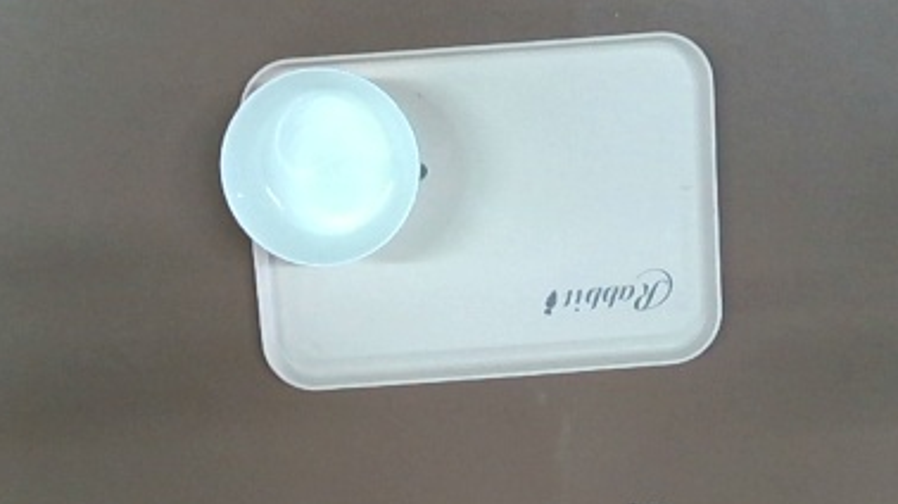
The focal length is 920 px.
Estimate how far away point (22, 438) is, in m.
0.628
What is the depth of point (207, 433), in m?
0.628
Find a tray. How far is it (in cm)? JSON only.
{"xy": [599, 196], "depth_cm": 61.0}
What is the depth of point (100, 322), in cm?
61.9
